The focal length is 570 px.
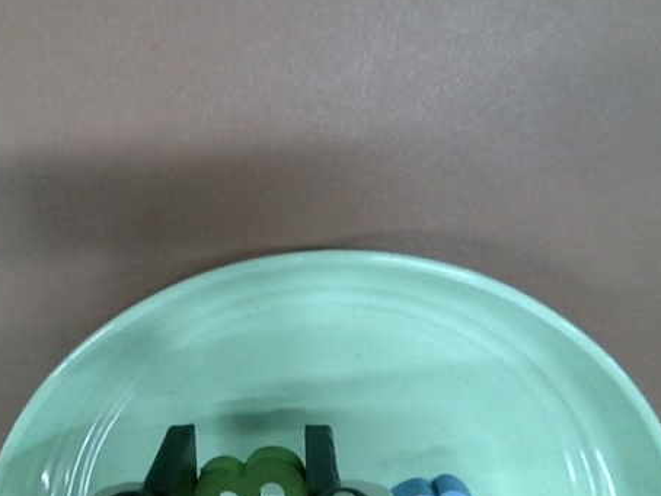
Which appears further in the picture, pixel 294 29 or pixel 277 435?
pixel 277 435

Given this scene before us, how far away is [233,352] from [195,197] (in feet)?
0.151

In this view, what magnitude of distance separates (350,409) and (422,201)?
0.213 feet

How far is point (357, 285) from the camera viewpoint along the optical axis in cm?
15.4

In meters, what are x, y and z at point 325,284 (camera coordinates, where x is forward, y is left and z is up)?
(0.154, 0.002, -0.010)

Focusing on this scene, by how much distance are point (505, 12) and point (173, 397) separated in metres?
0.141

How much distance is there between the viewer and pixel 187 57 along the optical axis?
0.148 m

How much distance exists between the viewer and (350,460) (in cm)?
17.2

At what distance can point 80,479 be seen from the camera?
16.2cm

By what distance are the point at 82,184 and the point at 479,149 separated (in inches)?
4.35

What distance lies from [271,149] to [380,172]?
31 mm

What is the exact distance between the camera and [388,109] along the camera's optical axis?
0.506 ft

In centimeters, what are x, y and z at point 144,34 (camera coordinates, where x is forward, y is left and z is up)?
(14.6, 4.9, 5.7)

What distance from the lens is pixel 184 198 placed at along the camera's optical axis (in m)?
0.155

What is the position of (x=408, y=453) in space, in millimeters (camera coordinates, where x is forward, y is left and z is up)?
(172, -23, -62)

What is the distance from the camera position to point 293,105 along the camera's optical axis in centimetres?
15.2

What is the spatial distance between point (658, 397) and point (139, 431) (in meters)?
0.157

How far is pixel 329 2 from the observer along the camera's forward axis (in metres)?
0.148

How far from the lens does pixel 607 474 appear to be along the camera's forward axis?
0.168 m
